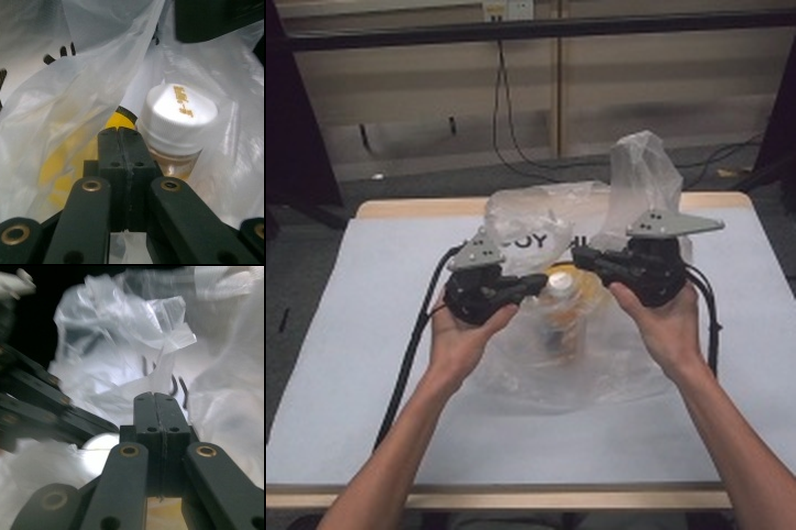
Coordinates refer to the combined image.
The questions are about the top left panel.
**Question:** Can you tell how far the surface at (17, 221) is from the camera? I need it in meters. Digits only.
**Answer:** 0.057

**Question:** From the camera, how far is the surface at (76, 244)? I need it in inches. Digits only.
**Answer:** 1.9

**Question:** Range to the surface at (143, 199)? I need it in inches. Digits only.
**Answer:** 3.3

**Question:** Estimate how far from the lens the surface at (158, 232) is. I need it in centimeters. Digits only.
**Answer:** 7.2

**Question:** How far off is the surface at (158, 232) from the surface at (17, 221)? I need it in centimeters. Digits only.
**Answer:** 4.1

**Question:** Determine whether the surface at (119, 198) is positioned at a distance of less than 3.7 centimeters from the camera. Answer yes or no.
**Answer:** no

